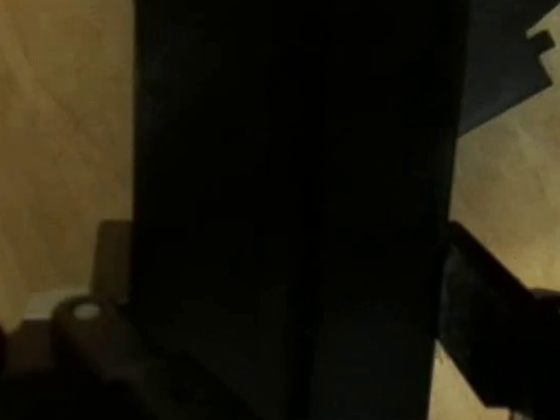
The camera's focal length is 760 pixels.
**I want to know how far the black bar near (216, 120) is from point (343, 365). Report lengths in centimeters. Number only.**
5.9

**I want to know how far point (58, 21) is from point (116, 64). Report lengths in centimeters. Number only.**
3.1

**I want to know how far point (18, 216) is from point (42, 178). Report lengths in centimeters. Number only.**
2.0

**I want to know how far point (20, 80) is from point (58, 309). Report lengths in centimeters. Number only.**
21.4

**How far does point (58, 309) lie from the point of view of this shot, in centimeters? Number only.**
11.9

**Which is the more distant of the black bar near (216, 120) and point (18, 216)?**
point (18, 216)

